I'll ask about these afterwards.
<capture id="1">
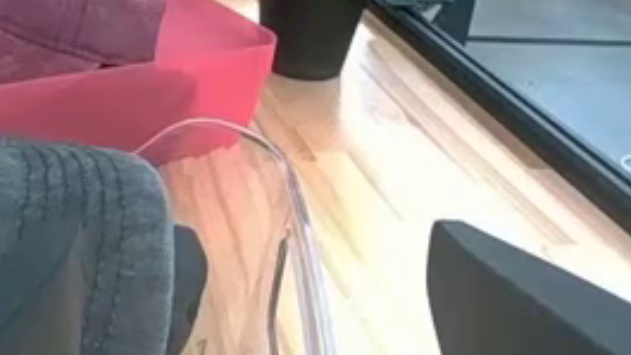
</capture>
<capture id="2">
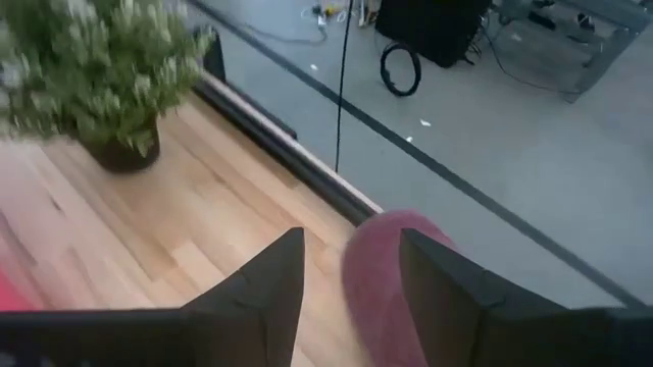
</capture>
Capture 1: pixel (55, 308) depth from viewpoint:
0.084 m
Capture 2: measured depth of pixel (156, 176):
0.369 m
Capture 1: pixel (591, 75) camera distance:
3.396 m
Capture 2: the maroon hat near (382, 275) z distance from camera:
0.307 m
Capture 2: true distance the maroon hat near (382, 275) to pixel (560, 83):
2.853 m
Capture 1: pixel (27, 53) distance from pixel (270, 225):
0.155 m
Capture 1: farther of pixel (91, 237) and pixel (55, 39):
Pixel (55, 39)
